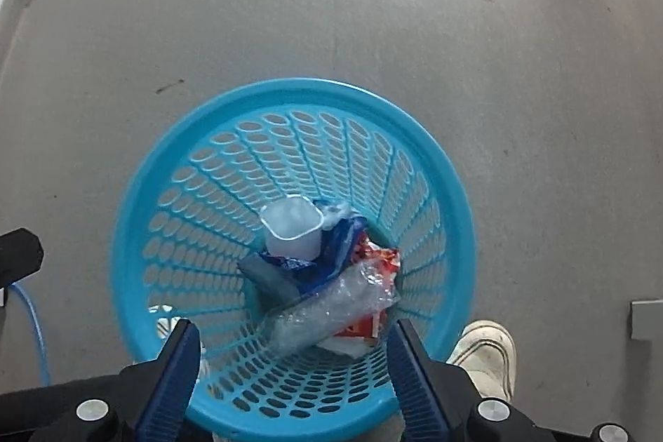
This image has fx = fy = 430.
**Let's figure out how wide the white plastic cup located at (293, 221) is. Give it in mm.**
I'd estimate 65 mm.

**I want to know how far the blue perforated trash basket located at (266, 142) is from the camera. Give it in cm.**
Depth: 38 cm.

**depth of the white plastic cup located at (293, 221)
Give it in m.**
The depth is 0.48 m.

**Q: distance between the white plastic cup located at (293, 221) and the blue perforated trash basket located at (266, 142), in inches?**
5 in or so.

